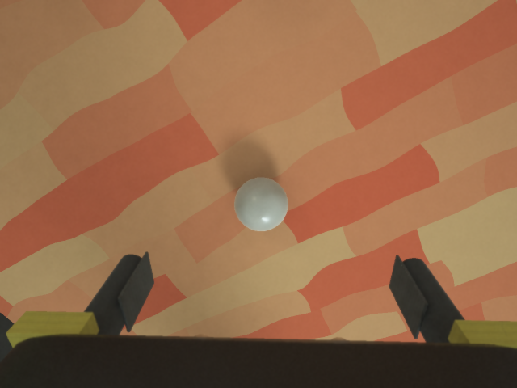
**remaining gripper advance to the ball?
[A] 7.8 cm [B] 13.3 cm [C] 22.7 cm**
[A] 7.8 cm

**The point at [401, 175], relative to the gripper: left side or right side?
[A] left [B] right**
[B] right

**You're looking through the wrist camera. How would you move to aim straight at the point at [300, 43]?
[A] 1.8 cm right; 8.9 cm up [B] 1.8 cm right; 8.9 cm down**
[A] 1.8 cm right; 8.9 cm up

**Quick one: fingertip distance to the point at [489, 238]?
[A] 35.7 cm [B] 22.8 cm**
[B] 22.8 cm

